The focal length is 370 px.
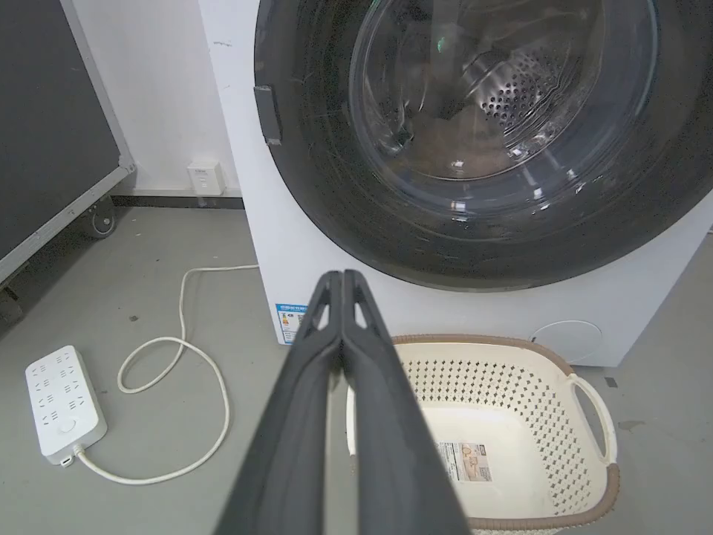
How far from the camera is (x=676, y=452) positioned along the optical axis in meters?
0.557

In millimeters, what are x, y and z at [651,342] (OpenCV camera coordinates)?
(586, 150, 717)

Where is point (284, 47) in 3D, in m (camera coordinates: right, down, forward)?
(-0.071, -0.220, 0.352)

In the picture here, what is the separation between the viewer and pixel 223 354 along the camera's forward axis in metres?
0.737

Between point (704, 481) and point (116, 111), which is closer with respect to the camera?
point (704, 481)

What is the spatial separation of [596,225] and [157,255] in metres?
1.045

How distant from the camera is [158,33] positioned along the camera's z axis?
880mm

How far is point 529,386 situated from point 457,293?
17.9cm

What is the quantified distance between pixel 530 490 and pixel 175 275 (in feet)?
2.940

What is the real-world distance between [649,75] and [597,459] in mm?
419

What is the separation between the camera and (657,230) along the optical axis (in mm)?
408

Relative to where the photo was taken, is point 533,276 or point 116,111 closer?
point 533,276

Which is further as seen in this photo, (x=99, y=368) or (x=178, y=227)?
(x=178, y=227)

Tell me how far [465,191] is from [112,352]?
77.4cm

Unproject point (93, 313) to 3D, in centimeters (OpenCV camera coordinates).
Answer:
(-63.3, 11.3, 85.3)

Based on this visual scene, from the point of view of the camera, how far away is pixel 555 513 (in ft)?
1.559

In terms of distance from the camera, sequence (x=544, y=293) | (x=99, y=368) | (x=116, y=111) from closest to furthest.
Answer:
(x=544, y=293), (x=99, y=368), (x=116, y=111)

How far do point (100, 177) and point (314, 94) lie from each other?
3.059 ft

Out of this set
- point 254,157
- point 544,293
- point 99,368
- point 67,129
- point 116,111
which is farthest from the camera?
point 116,111

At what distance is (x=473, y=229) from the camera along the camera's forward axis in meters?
0.466

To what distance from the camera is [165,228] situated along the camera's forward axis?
1135mm

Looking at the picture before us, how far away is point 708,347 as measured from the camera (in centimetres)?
70.0

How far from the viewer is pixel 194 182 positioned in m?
1.143
